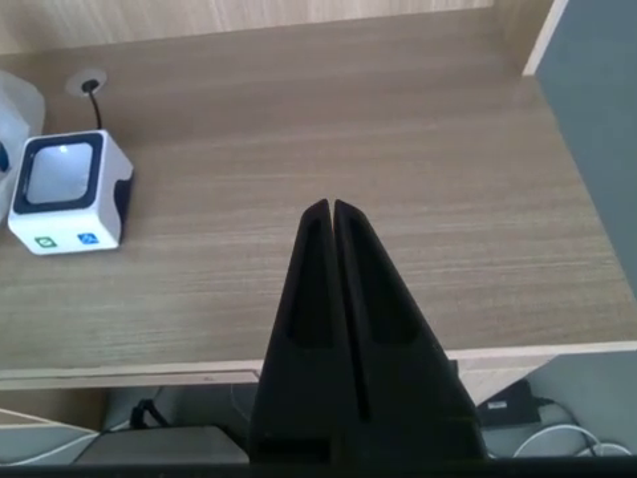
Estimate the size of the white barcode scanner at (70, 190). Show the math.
True size ≈ 12.2 cm
Edges: (70, 134), (70, 251)
Size in pixels = 251 - 134 = 117 px
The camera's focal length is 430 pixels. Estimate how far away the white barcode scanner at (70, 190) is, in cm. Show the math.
Depth = focal length · true size / size in pixels = 430 · 12.2 / 117 = 44.8 cm
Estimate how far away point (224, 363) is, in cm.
38.6
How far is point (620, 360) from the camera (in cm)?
107.4
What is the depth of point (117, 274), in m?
0.437
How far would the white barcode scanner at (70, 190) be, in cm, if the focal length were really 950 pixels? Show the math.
Depth = focal length · true size / size in pixels = 950 · 12.2 / 117 = 99.1 cm
